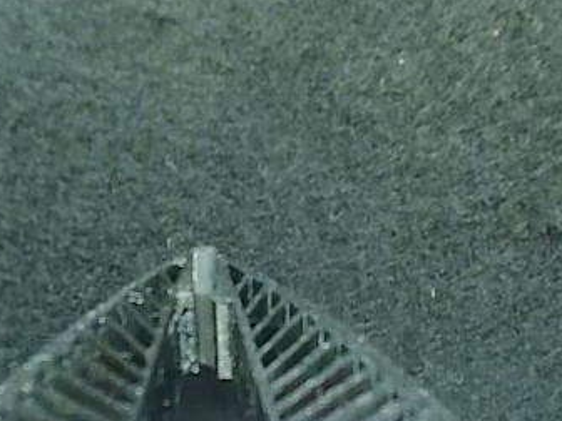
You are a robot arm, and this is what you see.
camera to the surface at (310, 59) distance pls 5.5 inches.
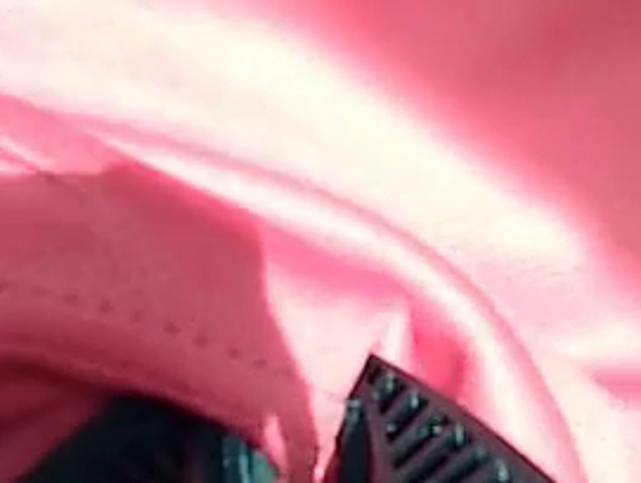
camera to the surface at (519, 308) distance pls 5.3 inches.
